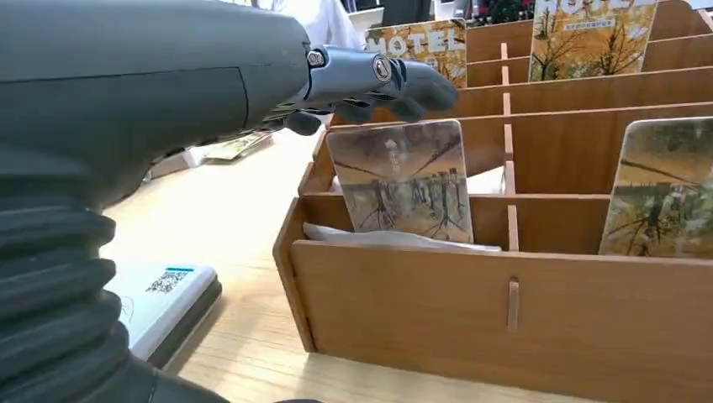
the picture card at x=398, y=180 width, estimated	5.2 centimetres.
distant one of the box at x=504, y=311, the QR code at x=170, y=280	The QR code.
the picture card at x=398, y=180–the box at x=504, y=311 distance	6.6 centimetres.
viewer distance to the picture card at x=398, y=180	14.9 centimetres.
